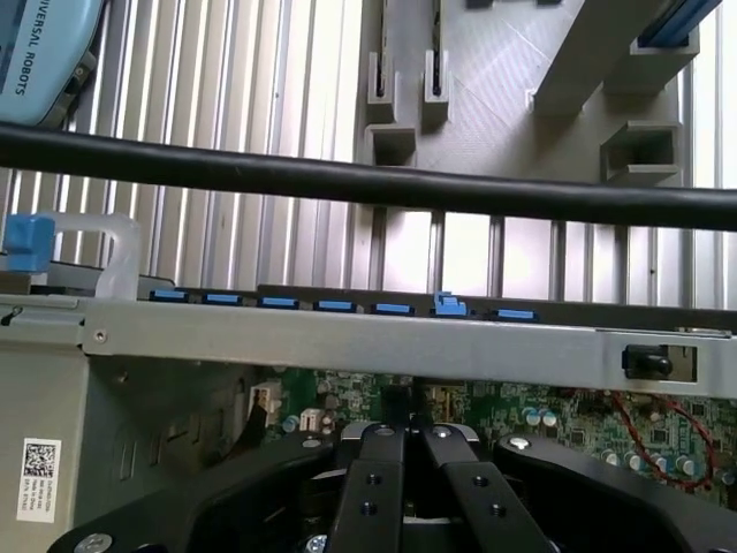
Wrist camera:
Of the two, pixel (381,105) and pixel (106,68), the one nearest the camera is pixel (381,105).
The depth at pixel (242,285) is three hundred thirteen millimetres.
How much farther pixel (233,275) is than pixel (509,391) from the camera: forty-four millimetres.
In this image, the depth of pixel (526,67) is roughly three hundred two millimetres.
Pixel (591,148) sits two hundred ninety-three millimetres from the camera.
